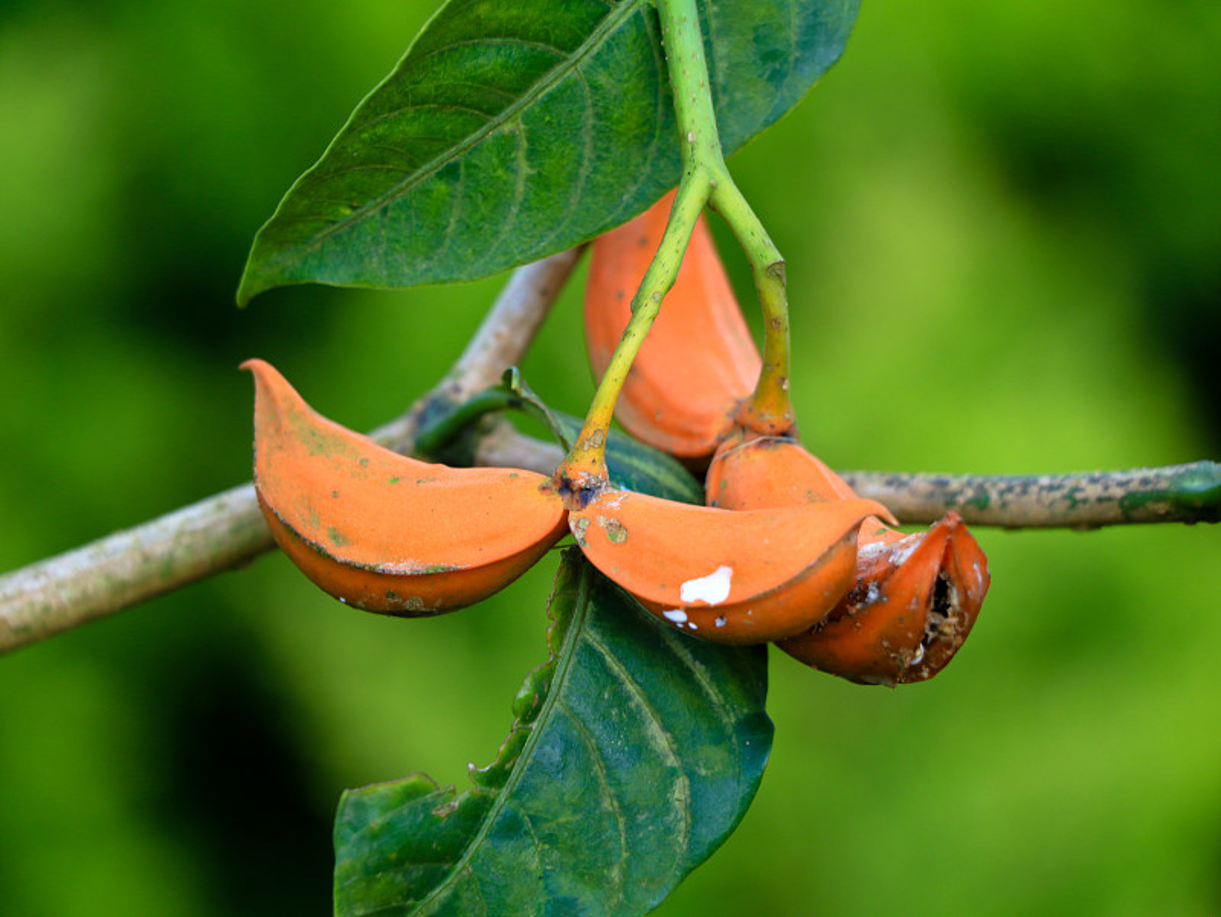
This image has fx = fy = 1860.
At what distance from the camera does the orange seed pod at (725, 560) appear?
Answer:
Close to 0.198 m.
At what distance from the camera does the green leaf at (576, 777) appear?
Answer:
Close to 0.220 m.
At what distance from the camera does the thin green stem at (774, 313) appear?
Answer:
Close to 0.218 m.
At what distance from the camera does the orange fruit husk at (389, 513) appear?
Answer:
Close to 0.206 m.
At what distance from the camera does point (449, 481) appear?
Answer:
Close to 0.207 m.
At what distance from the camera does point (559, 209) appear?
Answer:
Close to 0.254 m.
